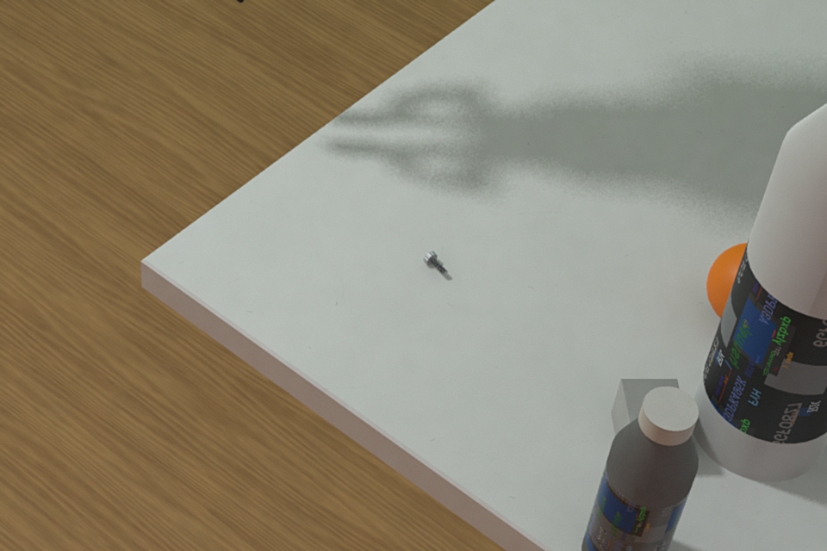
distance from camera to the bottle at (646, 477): 893 mm
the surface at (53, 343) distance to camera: 1987 mm
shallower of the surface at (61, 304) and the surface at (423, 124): The surface at (423, 124)
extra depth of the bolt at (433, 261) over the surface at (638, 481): 229 mm
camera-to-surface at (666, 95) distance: 1273 mm
